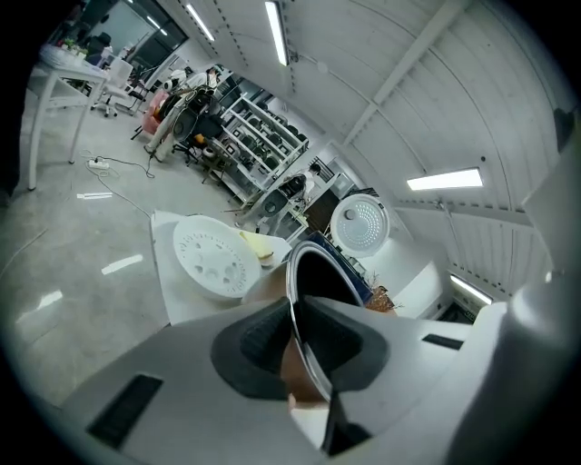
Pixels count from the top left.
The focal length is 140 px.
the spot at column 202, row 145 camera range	2.30 m
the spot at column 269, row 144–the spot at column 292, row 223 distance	1.92 m
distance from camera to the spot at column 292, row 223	3.43 m
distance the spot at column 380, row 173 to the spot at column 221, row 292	3.76 m
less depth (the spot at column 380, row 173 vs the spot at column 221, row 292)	the spot at column 221, row 292
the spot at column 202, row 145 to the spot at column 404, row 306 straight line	5.98 m
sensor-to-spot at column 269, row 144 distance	2.64 m
